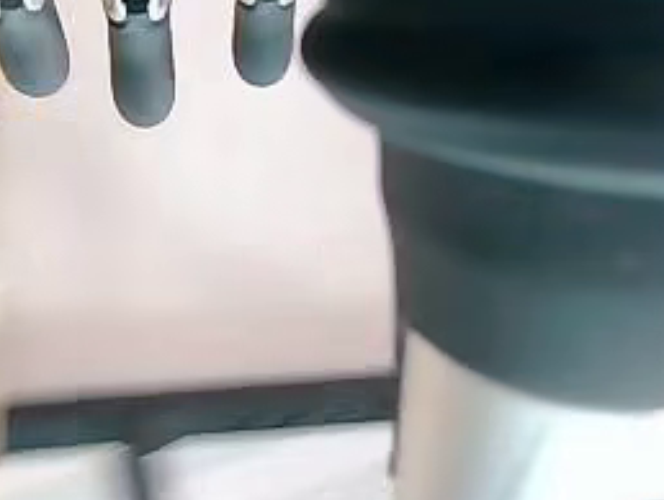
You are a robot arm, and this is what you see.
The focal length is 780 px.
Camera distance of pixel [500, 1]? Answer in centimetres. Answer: 5.7 centimetres.
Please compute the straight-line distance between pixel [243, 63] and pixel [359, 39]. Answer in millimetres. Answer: 110 millimetres.
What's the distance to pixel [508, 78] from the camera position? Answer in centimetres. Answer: 5.8 centimetres.
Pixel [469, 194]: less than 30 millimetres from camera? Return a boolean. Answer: False
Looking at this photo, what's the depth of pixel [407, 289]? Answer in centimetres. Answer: 7.9 centimetres.
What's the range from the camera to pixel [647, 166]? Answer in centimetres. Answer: 5.8 centimetres.
